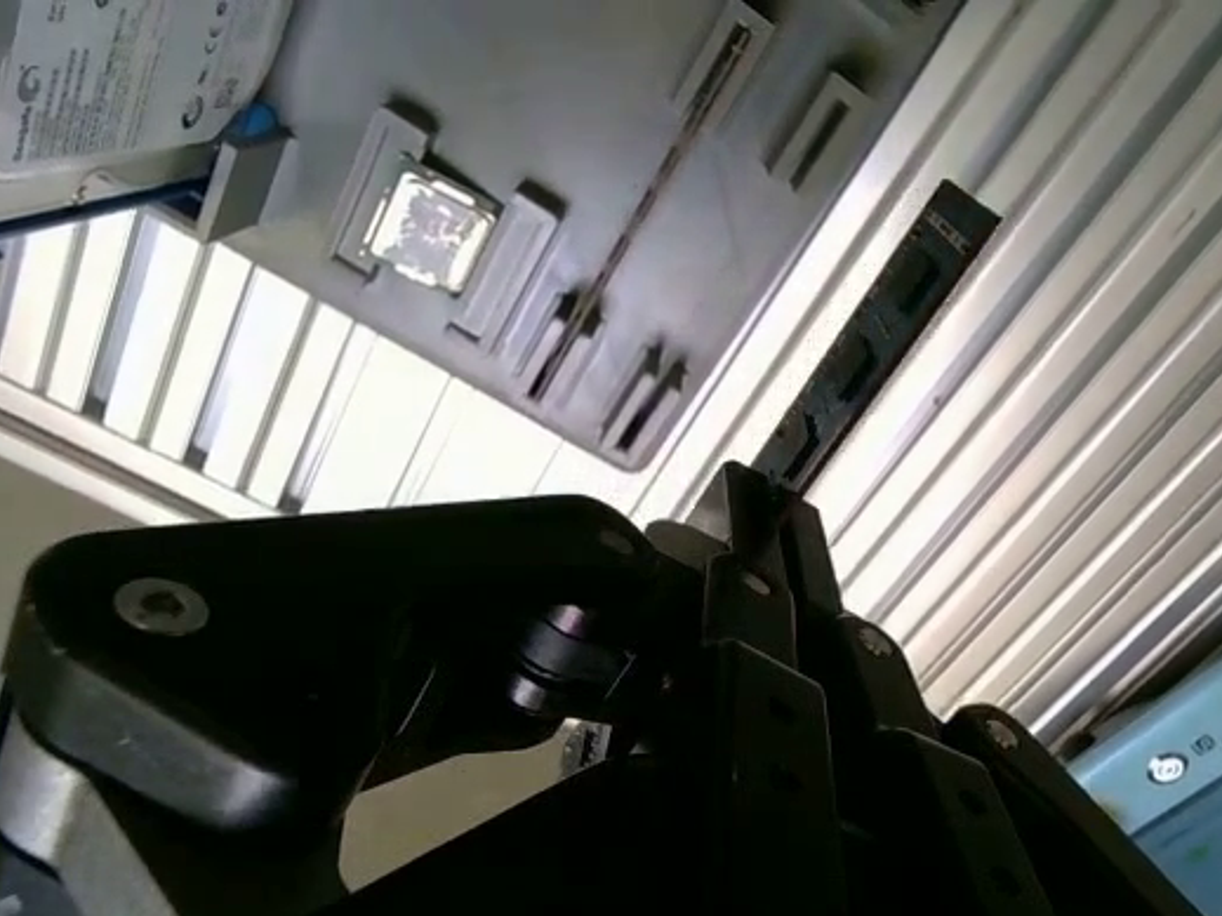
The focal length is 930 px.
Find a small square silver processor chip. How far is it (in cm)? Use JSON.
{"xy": [427, 229], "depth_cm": 30.9}
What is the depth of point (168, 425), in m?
0.362
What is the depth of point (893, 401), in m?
0.355
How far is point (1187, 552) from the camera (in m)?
0.386
